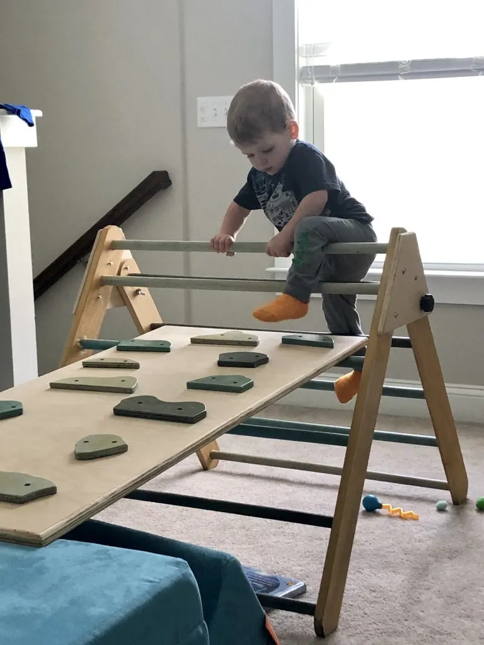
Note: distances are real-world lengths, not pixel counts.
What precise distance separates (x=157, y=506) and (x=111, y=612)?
1304 mm

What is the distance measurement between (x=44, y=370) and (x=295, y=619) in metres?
1.89

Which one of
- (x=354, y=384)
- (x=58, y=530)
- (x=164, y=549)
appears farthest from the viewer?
(x=354, y=384)

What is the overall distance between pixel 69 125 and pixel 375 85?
112 cm

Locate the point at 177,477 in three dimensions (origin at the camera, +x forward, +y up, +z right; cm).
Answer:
(221, -42, -18)

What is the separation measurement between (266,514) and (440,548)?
46cm

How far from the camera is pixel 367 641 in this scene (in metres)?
1.42

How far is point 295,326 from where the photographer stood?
2.84 meters

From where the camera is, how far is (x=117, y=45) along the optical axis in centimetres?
287

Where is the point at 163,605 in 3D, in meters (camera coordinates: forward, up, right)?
(0.79, -0.27, -0.08)

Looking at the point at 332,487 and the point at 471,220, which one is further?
the point at 471,220

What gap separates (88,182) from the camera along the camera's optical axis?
2.99m

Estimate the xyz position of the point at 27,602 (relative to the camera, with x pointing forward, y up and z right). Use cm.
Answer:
(74, -25, -19)

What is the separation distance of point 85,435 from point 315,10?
198 cm

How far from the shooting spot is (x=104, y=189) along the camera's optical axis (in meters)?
2.97

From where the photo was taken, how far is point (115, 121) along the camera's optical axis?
2922 mm

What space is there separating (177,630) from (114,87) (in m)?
2.41

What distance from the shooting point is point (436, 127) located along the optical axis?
8.57 feet

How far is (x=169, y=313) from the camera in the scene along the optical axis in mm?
2957

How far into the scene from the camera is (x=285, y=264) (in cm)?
280

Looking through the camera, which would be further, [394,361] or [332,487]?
[394,361]

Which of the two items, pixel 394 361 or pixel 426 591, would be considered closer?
pixel 426 591

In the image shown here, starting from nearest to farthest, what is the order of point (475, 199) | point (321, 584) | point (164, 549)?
point (164, 549) → point (321, 584) → point (475, 199)
